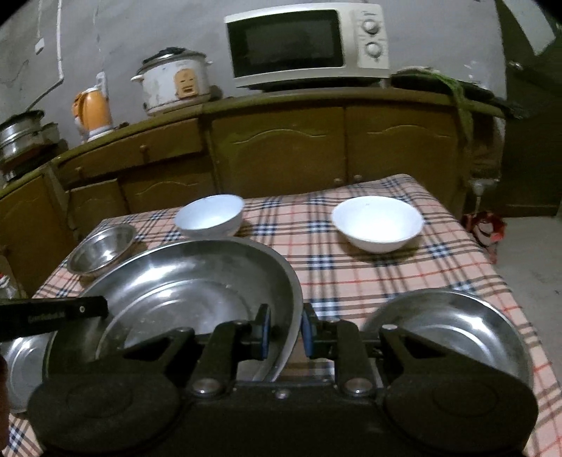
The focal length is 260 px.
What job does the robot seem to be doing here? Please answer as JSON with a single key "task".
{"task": "handling bowls on a table"}
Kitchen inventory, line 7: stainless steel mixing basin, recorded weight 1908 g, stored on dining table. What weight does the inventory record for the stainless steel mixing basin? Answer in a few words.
1908 g
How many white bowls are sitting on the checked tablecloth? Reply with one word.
Two
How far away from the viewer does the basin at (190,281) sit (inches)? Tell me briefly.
8.5 inches from the camera.
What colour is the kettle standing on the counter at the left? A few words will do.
Orange
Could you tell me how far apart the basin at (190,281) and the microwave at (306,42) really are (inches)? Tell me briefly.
Close to 29.1 inches.
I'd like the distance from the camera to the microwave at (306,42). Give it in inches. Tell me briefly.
23.0 inches.
